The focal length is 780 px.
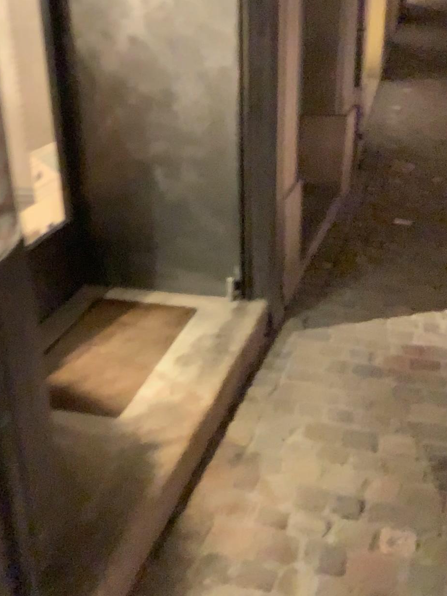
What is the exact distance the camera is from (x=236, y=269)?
2.78 m

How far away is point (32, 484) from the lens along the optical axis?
1.65 metres

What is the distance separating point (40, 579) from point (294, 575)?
0.57 m

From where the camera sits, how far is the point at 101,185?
2783 mm

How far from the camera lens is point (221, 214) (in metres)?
2.71

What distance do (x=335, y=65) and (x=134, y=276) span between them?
1931mm

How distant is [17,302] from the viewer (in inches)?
59.5

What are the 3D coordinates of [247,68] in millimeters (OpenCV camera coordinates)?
(77, -739, 2514)

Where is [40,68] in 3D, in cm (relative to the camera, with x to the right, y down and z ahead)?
(-63, -79, 264)

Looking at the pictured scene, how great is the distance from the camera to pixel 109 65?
259cm

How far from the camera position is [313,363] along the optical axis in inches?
105

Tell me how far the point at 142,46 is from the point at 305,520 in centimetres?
156

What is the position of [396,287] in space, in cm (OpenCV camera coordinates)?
(71, -4, 327)

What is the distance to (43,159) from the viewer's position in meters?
2.75

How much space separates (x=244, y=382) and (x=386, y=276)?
43.3 inches

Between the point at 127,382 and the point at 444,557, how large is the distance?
991 millimetres

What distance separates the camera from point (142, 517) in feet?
5.90

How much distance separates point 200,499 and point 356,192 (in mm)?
2859
